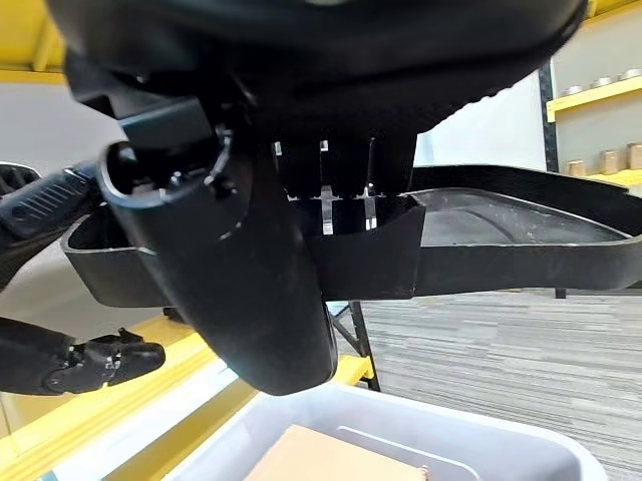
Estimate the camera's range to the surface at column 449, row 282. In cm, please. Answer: 10.9 cm
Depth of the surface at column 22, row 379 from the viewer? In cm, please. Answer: 16.5 cm
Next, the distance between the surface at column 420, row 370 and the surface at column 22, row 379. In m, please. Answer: 1.425 m
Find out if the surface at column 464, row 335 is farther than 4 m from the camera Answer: No
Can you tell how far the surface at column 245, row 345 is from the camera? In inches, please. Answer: 3.0 in
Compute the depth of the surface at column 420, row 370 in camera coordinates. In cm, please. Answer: 135.9 cm
